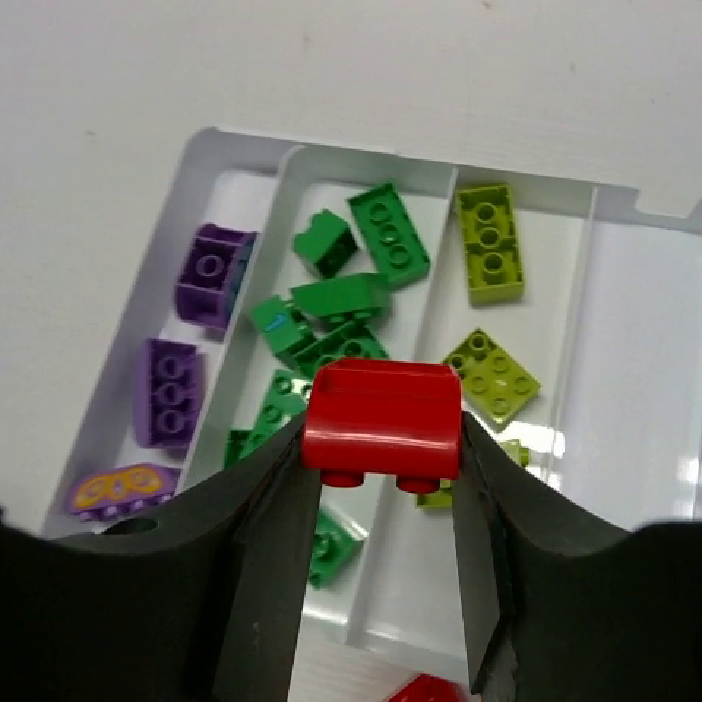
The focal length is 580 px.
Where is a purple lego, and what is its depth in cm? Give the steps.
Position in the image: (221, 252)
Edge pixels: (195, 324), (227, 230)
Apparent span = √((227 - 195)² + (324 - 230)²) = 99 px
Actual span ≈ 6.1 cm
Distance from the camera = focal length × actual span / apparent span = 580 × 6.1 / 99 = 35.7 cm
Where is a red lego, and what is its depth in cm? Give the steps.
Position in the image: (386, 417)
Edge pixels: (306, 420), (459, 431)
Apparent span = √((459 - 306)² + (431 - 420)²) = 153 px
Actual span ≈ 3.1 cm
Distance from the camera = focal length × actual span / apparent span = 580 × 3.1 / 153 = 11.8 cm
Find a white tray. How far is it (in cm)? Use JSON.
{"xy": [623, 322], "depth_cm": 32.7}
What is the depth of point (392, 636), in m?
0.297
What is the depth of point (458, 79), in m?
0.390
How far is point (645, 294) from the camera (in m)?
0.330
